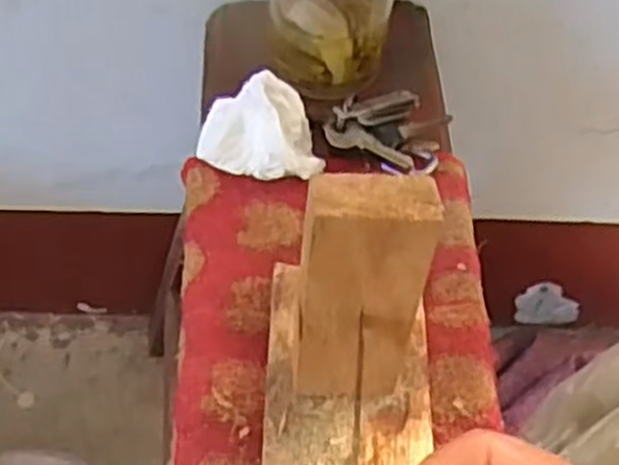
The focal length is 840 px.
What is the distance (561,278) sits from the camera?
0.86m

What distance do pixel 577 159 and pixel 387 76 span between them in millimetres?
250

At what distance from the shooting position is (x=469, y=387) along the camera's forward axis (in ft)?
1.26

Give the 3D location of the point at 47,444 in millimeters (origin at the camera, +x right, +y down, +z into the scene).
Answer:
(-256, 207, 806)

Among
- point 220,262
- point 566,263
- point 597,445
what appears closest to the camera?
point 220,262

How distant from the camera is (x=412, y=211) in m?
0.27

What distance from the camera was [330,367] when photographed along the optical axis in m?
0.33

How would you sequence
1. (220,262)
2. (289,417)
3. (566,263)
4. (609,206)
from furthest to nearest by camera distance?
1. (566,263)
2. (609,206)
3. (220,262)
4. (289,417)

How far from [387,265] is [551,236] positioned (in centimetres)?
54.2

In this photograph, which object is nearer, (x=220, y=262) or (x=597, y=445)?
(x=220, y=262)

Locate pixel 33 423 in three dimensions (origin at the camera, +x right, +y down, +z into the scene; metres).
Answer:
(-0.272, 0.189, 0.816)

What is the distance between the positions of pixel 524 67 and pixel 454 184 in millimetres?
195

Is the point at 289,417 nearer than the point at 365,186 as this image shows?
No

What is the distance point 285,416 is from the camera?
13.88 inches

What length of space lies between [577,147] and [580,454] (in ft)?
0.78

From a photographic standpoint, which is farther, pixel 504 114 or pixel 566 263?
pixel 566 263

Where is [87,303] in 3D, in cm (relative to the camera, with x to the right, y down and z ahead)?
(-23.9, 7.6, 88.8)

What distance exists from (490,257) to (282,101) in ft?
1.42

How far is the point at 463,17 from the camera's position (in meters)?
0.56

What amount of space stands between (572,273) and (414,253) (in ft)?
2.02

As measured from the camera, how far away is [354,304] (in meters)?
0.31

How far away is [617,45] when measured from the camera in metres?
0.59

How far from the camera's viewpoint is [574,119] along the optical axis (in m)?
0.65
